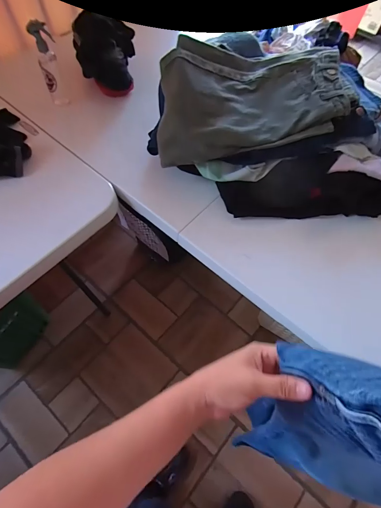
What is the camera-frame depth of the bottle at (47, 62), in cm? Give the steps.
Edge pixels: (34, 19), (65, 104)
Actual span across the line of sight: about 24.6 cm
Span in the image = sqrt((65 - 34)^2 + (104 - 19)^2) = 90 px
Focal length: about 290 px
Depth = focal length * actual span / span in the image = 290 * 24.6 / 90 = 79.3 cm
